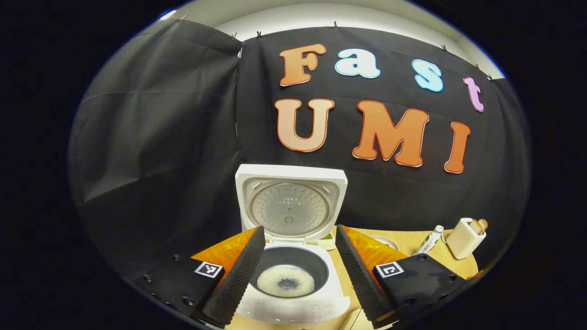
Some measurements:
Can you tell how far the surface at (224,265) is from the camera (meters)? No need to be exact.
0.07

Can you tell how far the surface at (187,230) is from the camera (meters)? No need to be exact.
0.62

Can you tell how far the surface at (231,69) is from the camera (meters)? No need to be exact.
0.78

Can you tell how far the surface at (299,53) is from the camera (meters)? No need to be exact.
0.67

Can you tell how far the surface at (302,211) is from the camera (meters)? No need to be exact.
0.35

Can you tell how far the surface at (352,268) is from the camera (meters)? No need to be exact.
0.08

